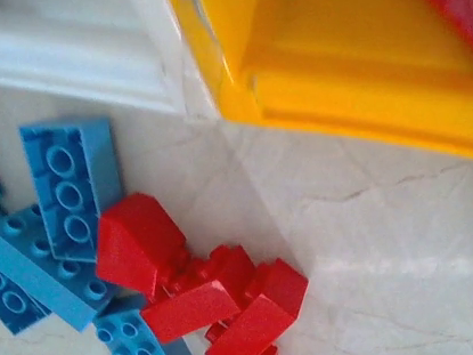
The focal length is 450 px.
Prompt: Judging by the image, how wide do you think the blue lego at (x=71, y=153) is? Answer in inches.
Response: 1.5 inches

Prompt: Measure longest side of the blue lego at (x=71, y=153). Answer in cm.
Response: 6.5 centimetres

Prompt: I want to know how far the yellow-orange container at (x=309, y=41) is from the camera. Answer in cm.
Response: 16.9 centimetres

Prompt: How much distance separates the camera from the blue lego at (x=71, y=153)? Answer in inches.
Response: 7.4 inches

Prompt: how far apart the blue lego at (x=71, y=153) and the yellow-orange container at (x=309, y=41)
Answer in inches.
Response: 4.3 inches

